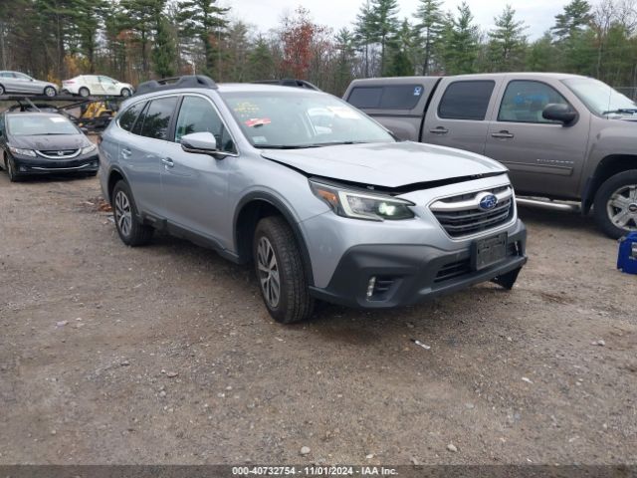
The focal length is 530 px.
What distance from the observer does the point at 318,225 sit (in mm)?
3338

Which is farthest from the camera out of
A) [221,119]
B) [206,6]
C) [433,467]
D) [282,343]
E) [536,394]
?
[206,6]

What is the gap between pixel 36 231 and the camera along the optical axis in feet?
23.1

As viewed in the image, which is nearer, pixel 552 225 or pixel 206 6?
pixel 552 225

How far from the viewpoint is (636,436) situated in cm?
260

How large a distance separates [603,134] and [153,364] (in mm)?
5413

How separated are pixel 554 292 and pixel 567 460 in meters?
2.36

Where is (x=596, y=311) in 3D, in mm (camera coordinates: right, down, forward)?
(2159, 560, 4137)

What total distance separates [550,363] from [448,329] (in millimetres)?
730

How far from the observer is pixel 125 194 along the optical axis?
589 centimetres

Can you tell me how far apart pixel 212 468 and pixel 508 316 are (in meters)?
2.53

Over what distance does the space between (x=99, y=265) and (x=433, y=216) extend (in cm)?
375

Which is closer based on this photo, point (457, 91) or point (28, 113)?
point (457, 91)

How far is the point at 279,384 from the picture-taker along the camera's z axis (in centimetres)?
311

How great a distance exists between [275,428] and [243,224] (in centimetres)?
181

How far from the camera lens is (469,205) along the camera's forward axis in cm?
344

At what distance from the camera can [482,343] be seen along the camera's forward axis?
141 inches

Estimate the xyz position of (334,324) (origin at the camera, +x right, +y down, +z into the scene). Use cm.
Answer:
(12, 62, 389)

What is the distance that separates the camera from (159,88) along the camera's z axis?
5621 mm

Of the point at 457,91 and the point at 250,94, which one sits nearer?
the point at 250,94

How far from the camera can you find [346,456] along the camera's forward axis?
249cm

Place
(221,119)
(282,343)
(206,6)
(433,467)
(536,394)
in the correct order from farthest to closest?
(206,6), (221,119), (282,343), (536,394), (433,467)

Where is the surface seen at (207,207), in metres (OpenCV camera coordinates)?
(-0.93, -0.26, 4.45)
